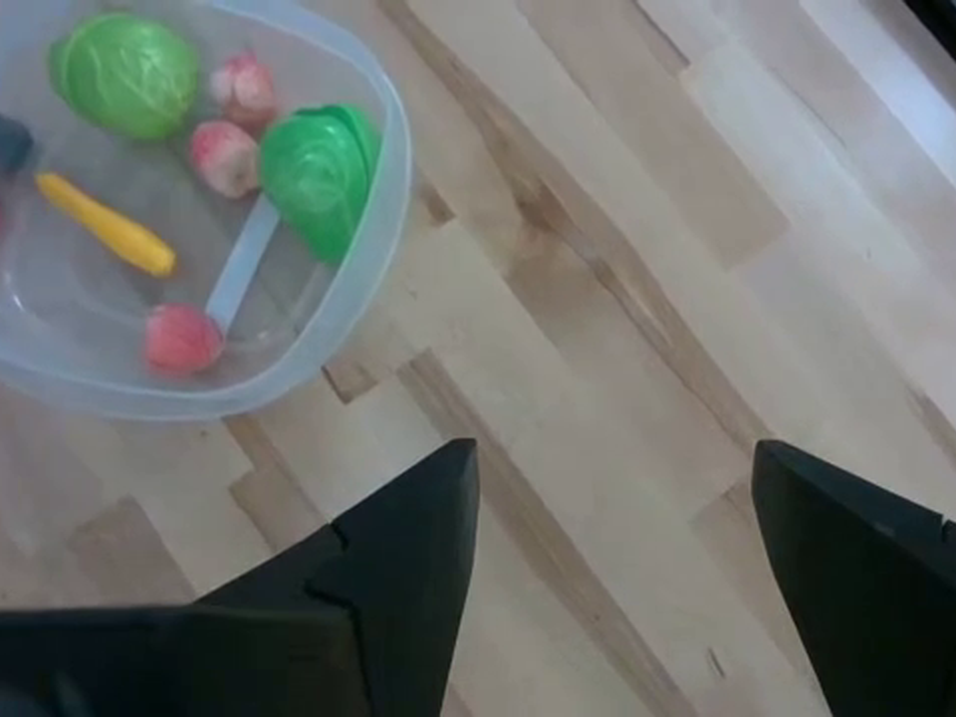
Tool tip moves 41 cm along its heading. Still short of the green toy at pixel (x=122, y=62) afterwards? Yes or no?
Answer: no
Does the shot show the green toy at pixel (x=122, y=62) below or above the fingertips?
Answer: above
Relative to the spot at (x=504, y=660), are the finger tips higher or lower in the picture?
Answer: higher
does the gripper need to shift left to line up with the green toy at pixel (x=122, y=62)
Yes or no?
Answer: yes
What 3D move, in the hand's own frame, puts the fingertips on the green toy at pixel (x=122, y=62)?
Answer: left by 18.5 cm, then up by 7.6 cm, then forward by 17.8 cm
